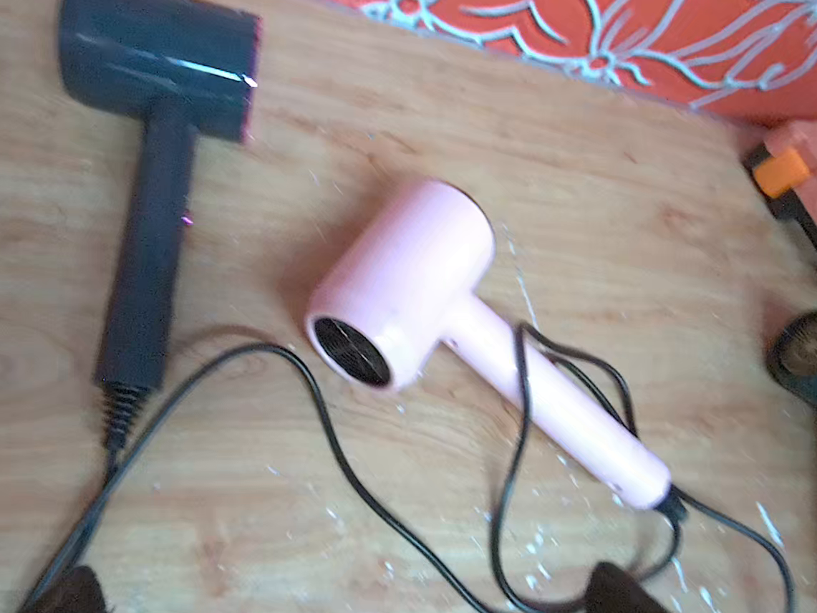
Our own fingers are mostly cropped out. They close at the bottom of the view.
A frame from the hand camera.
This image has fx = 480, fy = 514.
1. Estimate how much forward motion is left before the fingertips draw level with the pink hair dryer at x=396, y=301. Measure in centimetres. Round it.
The pink hair dryer at x=396, y=301 is 16 cm ahead.
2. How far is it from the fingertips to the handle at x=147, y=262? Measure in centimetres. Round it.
21 cm in a straight line.
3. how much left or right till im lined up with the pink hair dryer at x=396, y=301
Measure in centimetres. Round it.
My estimate is 3 cm to the right.
